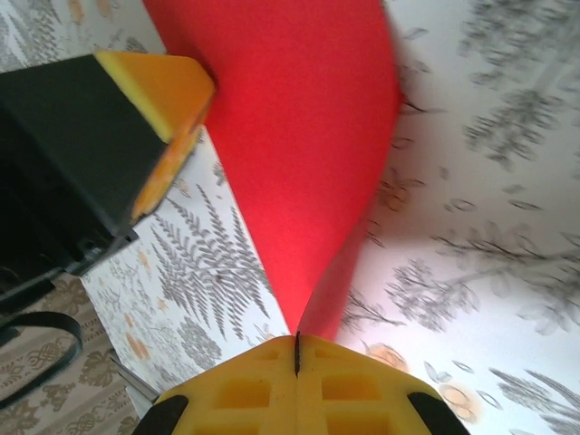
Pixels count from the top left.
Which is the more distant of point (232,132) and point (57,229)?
point (232,132)
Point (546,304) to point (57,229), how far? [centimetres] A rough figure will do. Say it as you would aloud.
fifteen centimetres
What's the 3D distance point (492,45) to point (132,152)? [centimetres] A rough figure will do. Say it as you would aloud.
eleven centimetres
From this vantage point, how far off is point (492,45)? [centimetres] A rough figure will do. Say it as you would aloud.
eight centimetres
